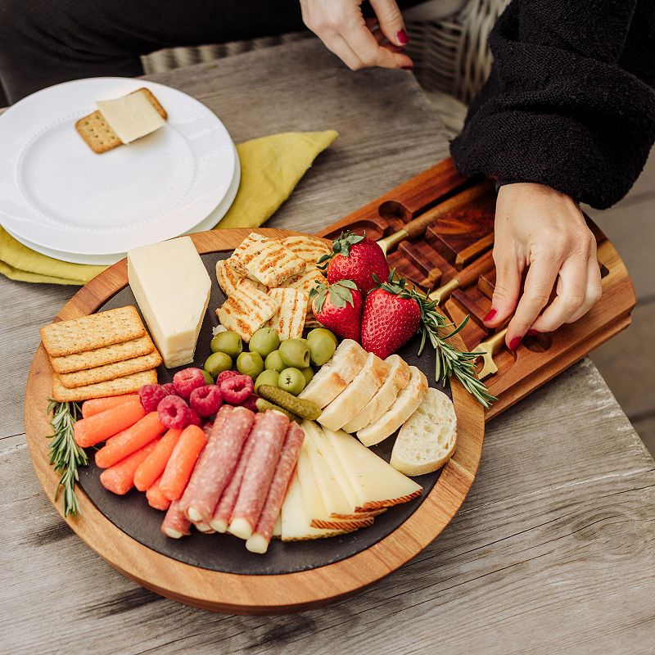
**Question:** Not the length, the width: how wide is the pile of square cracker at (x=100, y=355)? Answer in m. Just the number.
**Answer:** 0.068

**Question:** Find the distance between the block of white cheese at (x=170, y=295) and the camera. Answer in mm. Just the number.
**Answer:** 639

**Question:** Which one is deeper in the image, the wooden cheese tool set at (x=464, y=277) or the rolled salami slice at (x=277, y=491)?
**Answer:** wooden cheese tool set

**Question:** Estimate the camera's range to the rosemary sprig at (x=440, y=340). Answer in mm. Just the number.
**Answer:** 660

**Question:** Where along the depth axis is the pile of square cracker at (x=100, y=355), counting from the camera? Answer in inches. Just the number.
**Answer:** 24.6

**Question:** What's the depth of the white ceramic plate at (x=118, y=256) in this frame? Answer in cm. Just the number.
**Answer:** 71.6

